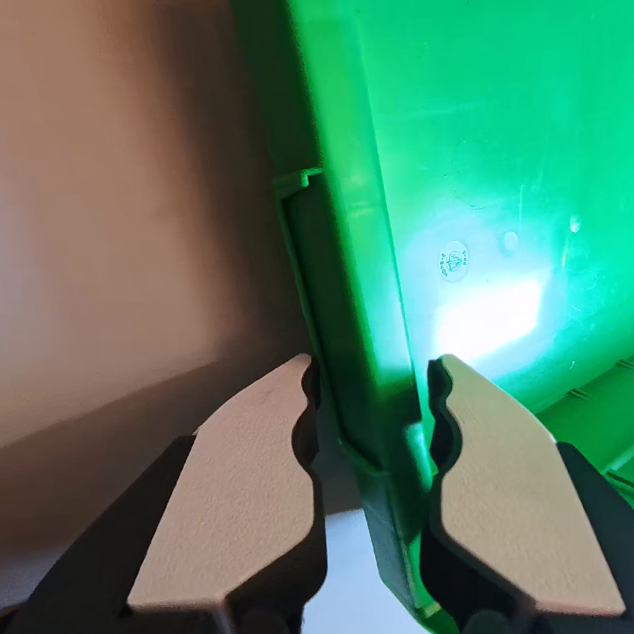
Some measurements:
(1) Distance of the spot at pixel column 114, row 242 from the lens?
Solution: 12.8 cm
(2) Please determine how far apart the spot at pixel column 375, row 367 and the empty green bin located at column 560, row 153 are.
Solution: 14.6 cm
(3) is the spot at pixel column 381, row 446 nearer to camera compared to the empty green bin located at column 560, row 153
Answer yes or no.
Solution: Yes
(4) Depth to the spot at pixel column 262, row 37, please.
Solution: 10.4 cm
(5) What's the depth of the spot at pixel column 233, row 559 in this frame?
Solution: 6.5 cm
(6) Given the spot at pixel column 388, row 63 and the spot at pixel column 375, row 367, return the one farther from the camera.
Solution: The spot at pixel column 388, row 63
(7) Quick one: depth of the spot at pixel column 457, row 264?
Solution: 17.0 cm
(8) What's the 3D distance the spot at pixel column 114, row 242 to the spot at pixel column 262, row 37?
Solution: 6.2 cm
